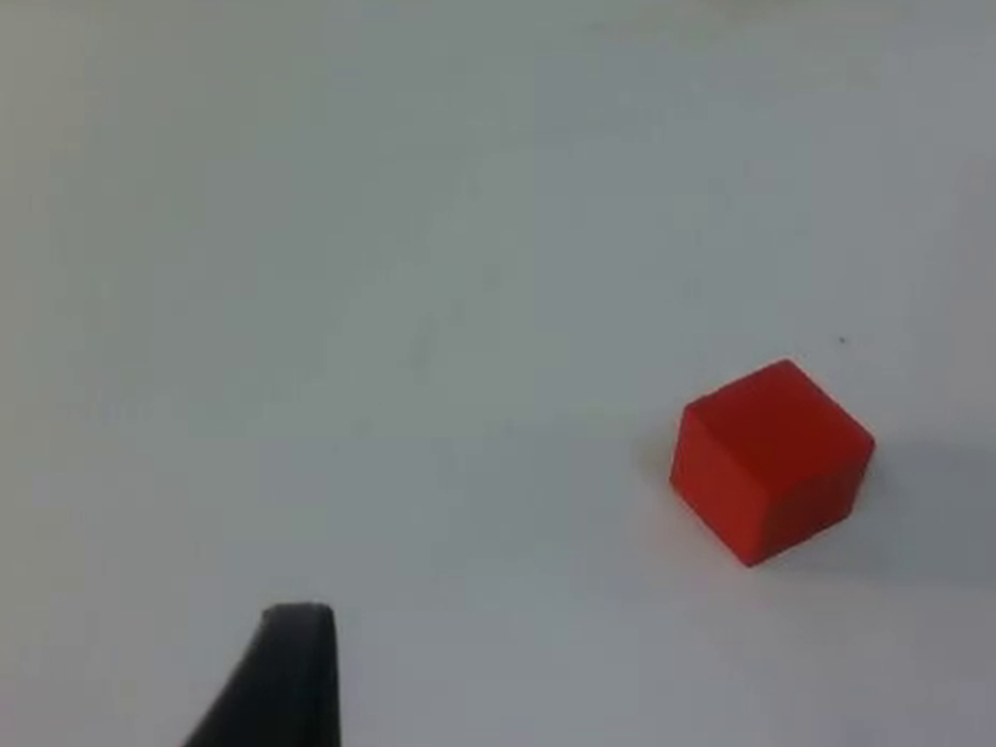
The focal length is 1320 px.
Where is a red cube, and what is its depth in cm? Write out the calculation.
Pixel: (774, 460)
Edges: (705, 396), (832, 523)
Size in pixels = √((832 − 705)² + (523 − 396)²) = 180 px
Real size ≈ 6.9 cm
Depth = focal length × real size / size in pixels = 1320 × 6.9 / 180 = 50.6 cm
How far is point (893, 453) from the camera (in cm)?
53.6
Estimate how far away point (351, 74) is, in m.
0.74
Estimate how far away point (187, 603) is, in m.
0.50
